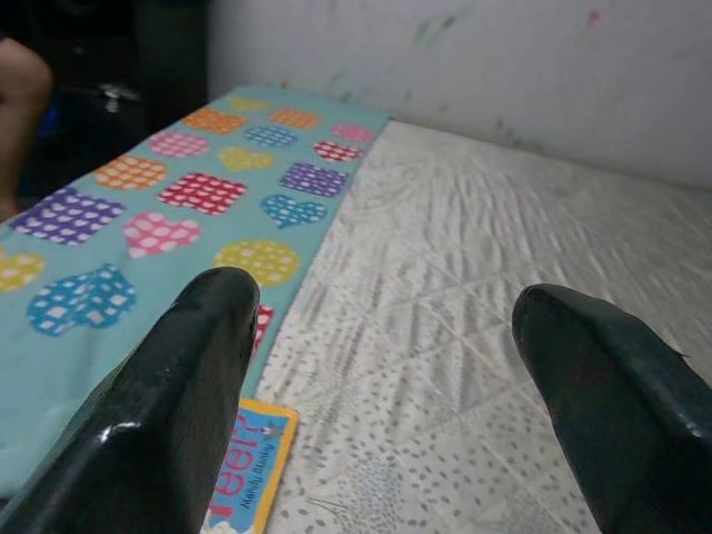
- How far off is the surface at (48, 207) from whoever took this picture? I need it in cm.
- Roughly 72.8 cm.
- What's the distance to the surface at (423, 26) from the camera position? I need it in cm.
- 132.8 cm.
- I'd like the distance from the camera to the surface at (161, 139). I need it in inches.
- Maybe 39.3 in.
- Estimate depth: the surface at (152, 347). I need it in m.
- Maybe 0.067 m.
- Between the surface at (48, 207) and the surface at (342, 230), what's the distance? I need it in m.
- They're about 0.485 m apart.
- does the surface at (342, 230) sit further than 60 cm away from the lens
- yes
